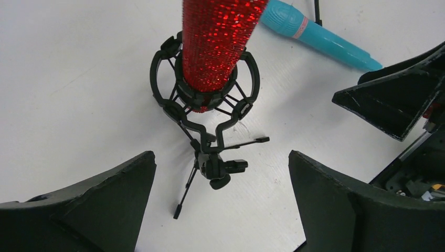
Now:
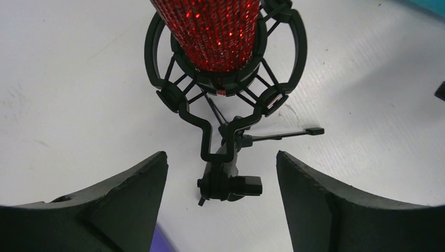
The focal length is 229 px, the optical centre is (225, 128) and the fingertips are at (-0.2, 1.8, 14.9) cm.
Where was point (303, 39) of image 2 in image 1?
[256, 69]
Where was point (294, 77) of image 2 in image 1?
[254, 92]
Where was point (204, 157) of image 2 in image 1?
[205, 150]
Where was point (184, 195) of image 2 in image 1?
[158, 211]
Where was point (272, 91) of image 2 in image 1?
[242, 102]
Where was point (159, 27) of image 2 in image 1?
[159, 61]
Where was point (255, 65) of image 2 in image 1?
[231, 86]
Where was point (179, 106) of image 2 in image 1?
[181, 117]
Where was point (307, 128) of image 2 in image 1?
[256, 138]
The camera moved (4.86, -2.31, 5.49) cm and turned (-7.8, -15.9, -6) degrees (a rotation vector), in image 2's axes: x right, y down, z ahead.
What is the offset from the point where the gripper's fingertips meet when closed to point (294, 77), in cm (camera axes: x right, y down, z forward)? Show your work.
Match in image 1: (254, 92)
Lens distortion: small
Corrected for the turn = (254, 92) rotated by (7.8, 15.9, 6) degrees = (331, 62)
Parallax in x = 331 - 294 = 37 px
Pixels from centre = 331 - 225 = 106 px
Depth = (focal length * move right - pixels from centre * move ahead) / parallax = (229 * 4.86 - 106 * 5.49) / 37 = (1112.94 - 581.94) / 37 = 531 / 37 = 14.4 cm
Right of the camera = (x - centre x) * depth / focal length = (294 - 225) * 14.4 / 229 = 4.3 cm
Down from the camera = (y - centre y) * depth / focal length = (77 - 128) * 14.4 / 229 = -3.2 cm
From the fingertips = (right, down, depth) - fingertips = (4.3, -3.2, 14.4) - (-0.2, 1.8, 14.9) = (4.5, -5.0, -0.5) cm
Would the fingertips close on that exact spot? no
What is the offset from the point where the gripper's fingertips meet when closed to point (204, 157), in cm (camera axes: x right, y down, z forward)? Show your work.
Match in image 1: (205, 150)
Lens distortion: small
Corrected for the turn = (205, 150) rotated by (7.8, 15.9, 6) degrees = (268, 120)
Parallax in x = 268 - 204 = 64 px
Pixels from centre = 268 - 225 = 43 px
Depth = (focal length * move right - pixels from centre * move ahead) / parallax = (229 * 4.86 - 43 * 5.49) / 64 = (1112.94 - 236.07) / 64 = 876.87 / 64 = 13.7 cm
Right of the camera = (x - centre x) * depth / focal length = (204 - 225) * 13.7 / 229 = -1.3 cm
Down from the camera = (y - centre y) * depth / focal length = (157 - 128) * 13.7 / 229 = 1.7 cm
From the fingertips = (right, down, depth) - fingertips = (-1.3, 1.7, 13.7) - (-0.2, 1.8, 14.9) = (-1.1, -0.1, -1.2) cm
Would the fingertips close on that exact spot? maybe
